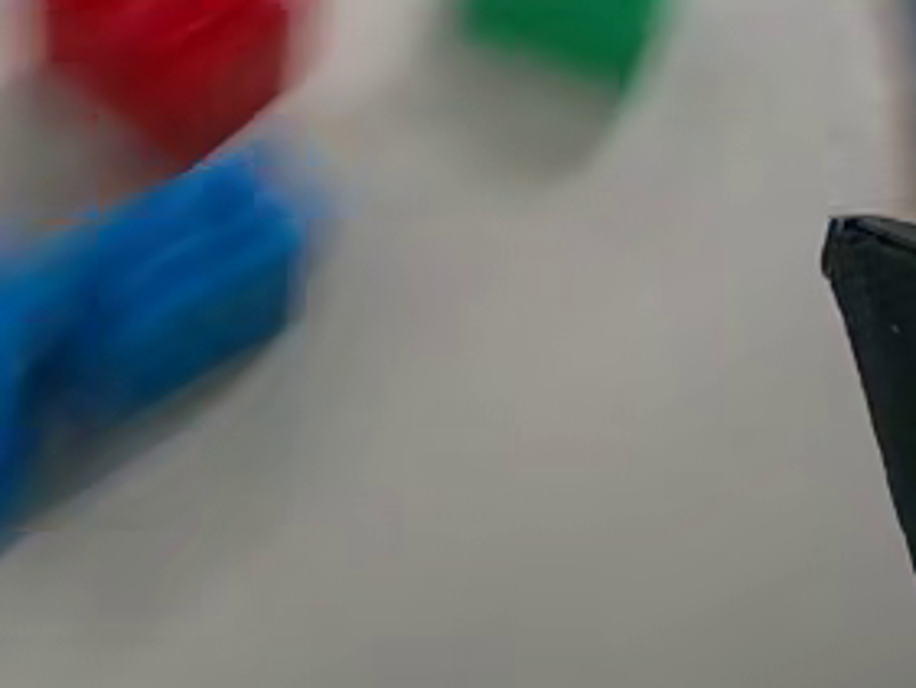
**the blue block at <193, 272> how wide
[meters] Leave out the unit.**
0.03

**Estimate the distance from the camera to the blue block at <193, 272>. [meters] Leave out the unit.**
0.16

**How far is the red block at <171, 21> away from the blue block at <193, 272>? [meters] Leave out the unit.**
0.04

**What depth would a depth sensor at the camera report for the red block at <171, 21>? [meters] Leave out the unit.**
0.19

